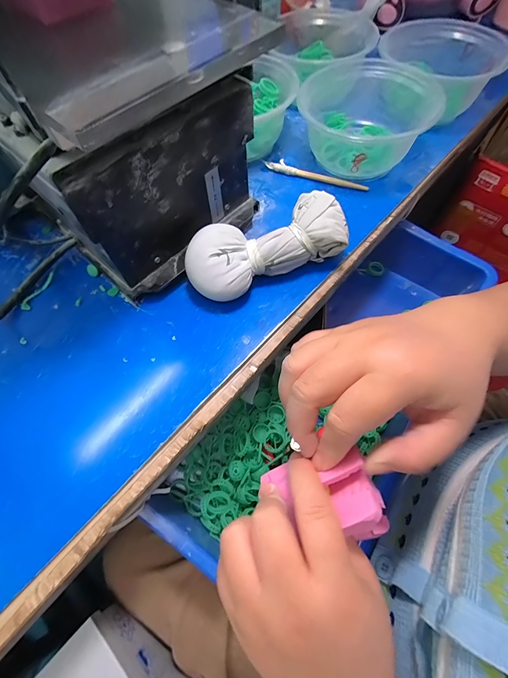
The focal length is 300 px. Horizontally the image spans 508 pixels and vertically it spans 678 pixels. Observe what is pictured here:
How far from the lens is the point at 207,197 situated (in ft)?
0.860

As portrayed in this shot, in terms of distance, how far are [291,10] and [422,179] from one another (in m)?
0.320

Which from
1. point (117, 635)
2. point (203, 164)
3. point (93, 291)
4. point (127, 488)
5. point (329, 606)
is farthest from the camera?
point (117, 635)

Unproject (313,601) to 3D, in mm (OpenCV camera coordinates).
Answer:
(27, 120, 139)

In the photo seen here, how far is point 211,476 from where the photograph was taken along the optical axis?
0.325 meters

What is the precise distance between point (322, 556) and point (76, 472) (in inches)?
6.79

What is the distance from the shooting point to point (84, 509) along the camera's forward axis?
0.202 meters

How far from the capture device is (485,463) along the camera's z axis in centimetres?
19.5

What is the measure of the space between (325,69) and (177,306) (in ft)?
1.020

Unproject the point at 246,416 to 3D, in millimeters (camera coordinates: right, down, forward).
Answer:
(-9, 86, 337)

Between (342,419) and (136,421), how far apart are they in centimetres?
15.5

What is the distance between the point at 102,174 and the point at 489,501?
29.5 cm

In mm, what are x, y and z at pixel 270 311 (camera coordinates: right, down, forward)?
(14, -24, 265)

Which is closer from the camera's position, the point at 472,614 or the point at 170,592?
the point at 472,614

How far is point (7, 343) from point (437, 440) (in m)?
0.326

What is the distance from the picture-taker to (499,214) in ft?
1.651

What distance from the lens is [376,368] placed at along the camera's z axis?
151mm

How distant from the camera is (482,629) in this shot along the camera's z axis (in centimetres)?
14.5

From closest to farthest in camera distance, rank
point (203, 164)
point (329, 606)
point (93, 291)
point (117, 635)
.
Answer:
point (329, 606) → point (203, 164) → point (93, 291) → point (117, 635)

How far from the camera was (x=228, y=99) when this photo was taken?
8.43 inches

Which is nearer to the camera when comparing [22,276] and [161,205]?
[161,205]

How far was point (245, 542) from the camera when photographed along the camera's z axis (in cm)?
15.7

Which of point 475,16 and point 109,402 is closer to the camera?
point 109,402
